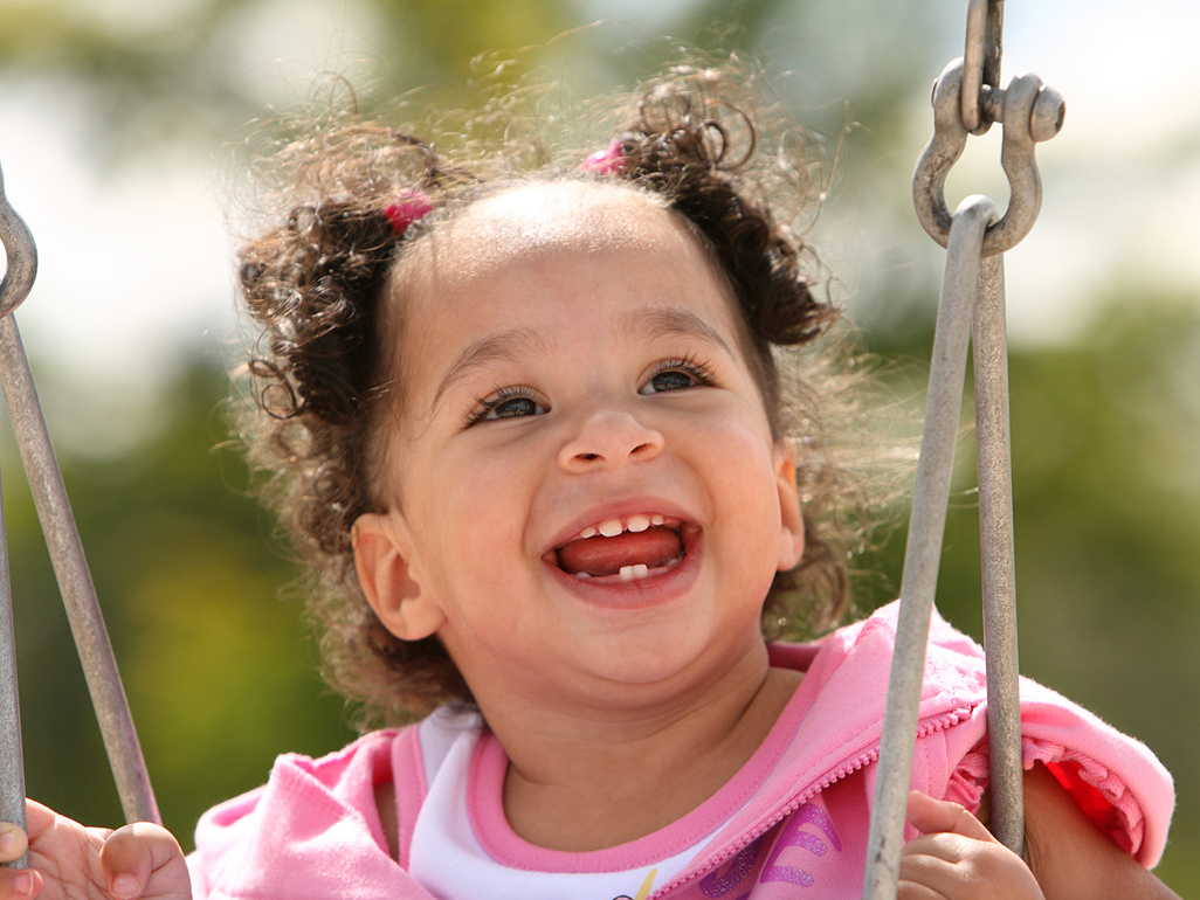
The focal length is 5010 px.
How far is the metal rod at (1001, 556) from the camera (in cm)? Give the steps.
Edge pixels: (986, 257), (1009, 847)
Actual size ≈ 15.2 cm
Size in pixels = √((1009 - 986)² + (847 - 257)²) = 590 px
Depth = focal length × actual size / size in pixels = 5010 × 15.2 / 590 = 129.1 cm
